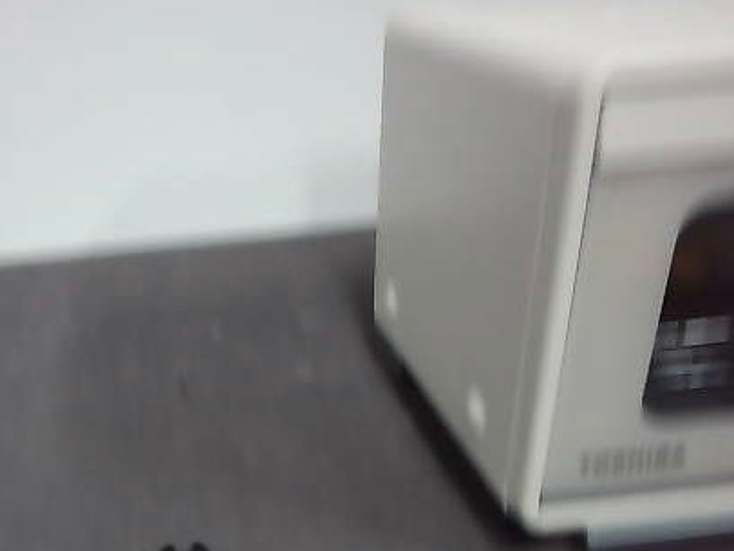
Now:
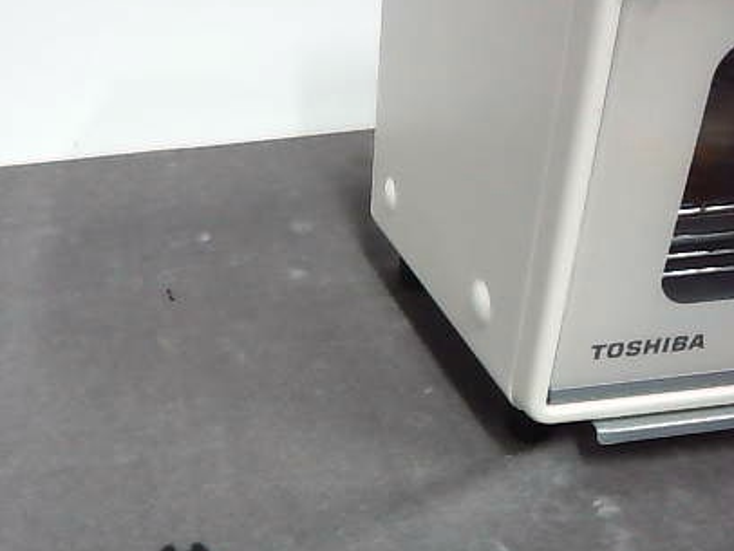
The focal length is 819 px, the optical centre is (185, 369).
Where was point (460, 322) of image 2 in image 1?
[457, 426]
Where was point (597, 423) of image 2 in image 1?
[587, 528]
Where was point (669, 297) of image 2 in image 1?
[650, 411]
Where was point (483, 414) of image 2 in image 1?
[481, 514]
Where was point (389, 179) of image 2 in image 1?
[390, 289]
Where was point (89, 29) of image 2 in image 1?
[109, 136]
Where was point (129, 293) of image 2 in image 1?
[145, 388]
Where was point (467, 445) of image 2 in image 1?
[466, 544]
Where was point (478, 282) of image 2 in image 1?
[473, 392]
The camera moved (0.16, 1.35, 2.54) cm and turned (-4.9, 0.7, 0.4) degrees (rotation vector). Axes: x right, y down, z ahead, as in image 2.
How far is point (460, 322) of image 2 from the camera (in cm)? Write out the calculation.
Same point in image 1: (457, 426)
Lens distortion: small
Without the rotation = (457, 426) rotated by (4.9, -0.7, -0.4) degrees = (445, 354)
Disparity in y = 354 - 322 = 32 px
Pixels from centre = 354 - 369 = -15 px
Depth = (focal length × move down - pixels from centre × move ahead) / disparity = (819 × 1.35 - (-15) × 2.54) / 32 = (1105.65 - (-38.1)) / 32 = 1143.75 / 32 = 35.7 cm
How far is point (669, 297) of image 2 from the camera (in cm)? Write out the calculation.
Same point in image 1: (650, 411)
Lens distortion: small
Without the rotation = (650, 411) rotated by (4.9, -0.7, -0.4) degrees = (637, 338)
Disparity in y = 338 - 297 = 41 px
Pixels from centre = 338 - 369 = -31 px
Depth = (focal length × move down - pixels from centre × move ahead) / disparity = (819 × 1.35 - (-31) × 2.54) / 41 = (1105.65 - (-78.74)) / 41 = 1184.39 / 41 = 28.9 cm
